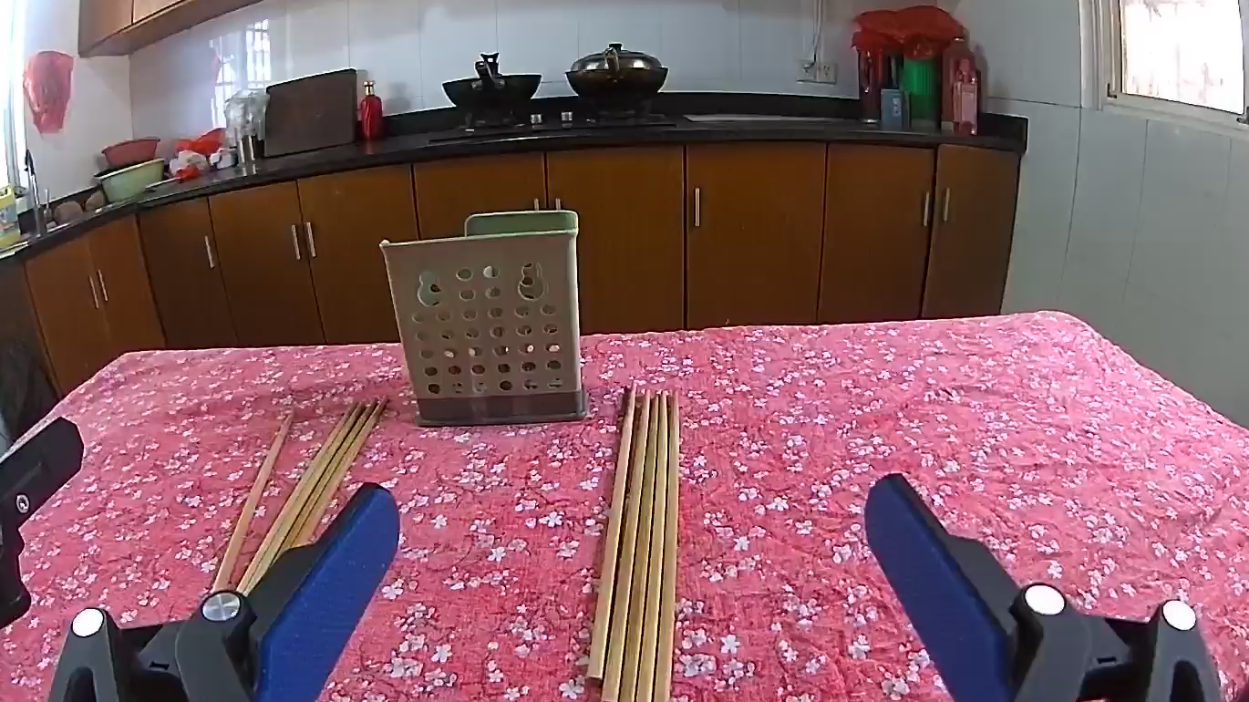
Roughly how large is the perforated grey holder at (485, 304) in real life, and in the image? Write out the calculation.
Actual span ≈ 15.7 cm
Edges: (477, 214), (488, 423)
Span in the image = √((488 − 477)² + (423 − 214)²) = 209 px
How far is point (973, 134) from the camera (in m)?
1.537
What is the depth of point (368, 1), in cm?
175.3
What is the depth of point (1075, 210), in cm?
131.1
